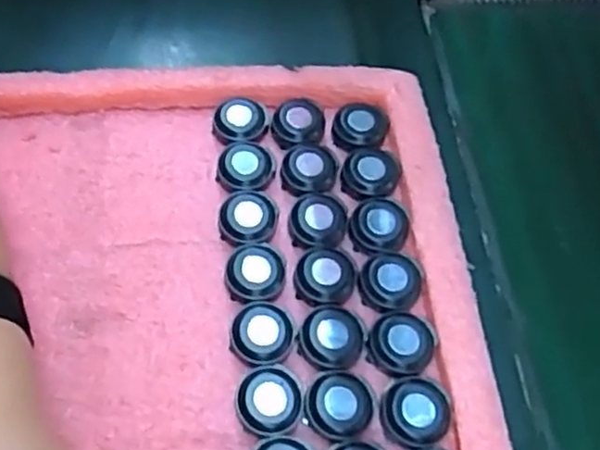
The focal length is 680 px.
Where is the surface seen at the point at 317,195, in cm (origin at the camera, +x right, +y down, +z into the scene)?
(0.8, -1.5, 35.8)

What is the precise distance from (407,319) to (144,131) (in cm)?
17.3

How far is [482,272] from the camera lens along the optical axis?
1.269 feet

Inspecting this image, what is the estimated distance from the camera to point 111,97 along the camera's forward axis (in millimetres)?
372

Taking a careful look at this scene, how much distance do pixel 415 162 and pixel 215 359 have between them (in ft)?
0.482

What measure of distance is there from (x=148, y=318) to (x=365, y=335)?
103 mm

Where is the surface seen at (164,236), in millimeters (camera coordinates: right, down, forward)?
(-70, 6, 347)

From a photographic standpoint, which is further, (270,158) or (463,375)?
(270,158)

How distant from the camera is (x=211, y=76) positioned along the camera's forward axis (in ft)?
1.247

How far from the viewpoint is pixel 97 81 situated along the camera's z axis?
1.210 feet

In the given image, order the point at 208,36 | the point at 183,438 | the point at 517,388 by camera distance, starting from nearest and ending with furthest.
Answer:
the point at 183,438
the point at 517,388
the point at 208,36

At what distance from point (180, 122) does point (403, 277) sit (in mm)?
150

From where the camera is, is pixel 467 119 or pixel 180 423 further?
pixel 467 119

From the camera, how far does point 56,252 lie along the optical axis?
0.337 meters

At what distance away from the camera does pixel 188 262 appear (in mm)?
344

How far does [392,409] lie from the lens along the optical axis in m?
0.314

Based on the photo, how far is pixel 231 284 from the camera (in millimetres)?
330

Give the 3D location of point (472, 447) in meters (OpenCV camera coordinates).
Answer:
(0.071, 0.093, 0.308)

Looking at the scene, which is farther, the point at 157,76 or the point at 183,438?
the point at 157,76

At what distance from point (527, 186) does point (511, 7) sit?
0.466 ft

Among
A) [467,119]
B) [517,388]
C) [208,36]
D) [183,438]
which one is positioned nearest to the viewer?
[183,438]

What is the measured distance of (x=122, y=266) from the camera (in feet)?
1.108
